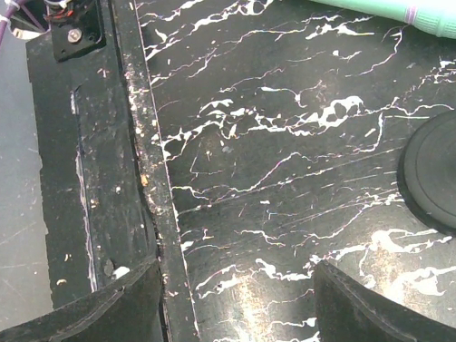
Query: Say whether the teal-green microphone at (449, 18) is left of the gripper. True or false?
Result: False
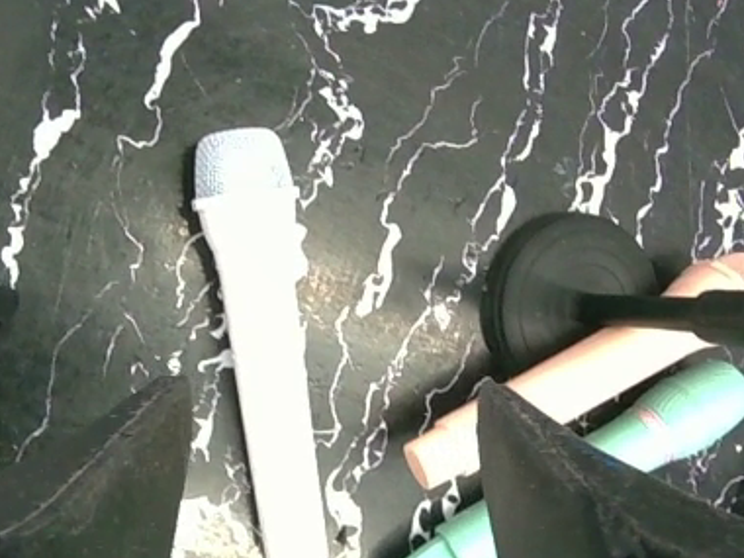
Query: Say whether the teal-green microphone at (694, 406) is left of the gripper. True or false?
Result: False
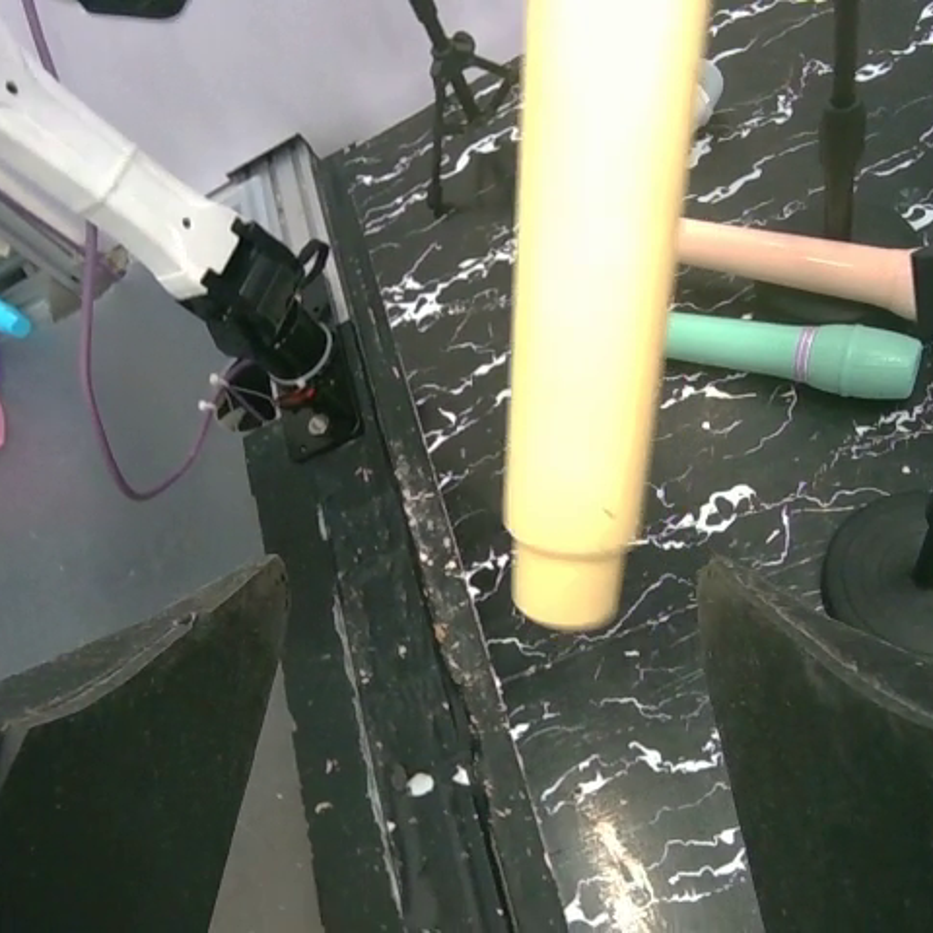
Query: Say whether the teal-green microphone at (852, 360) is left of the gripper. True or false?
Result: False
